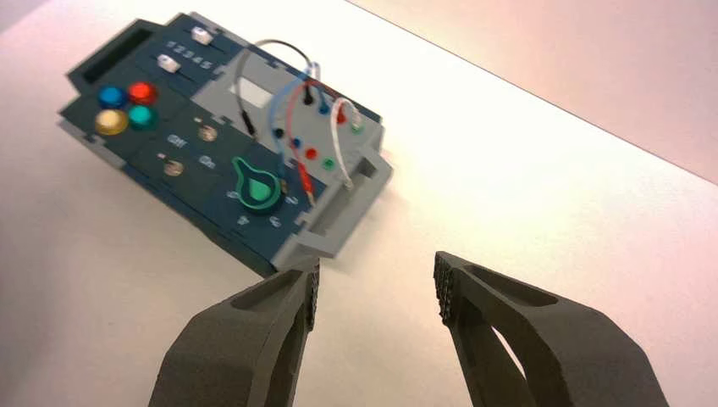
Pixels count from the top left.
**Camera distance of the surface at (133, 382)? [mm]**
384

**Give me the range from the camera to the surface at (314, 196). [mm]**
382

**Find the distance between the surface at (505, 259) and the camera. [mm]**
430

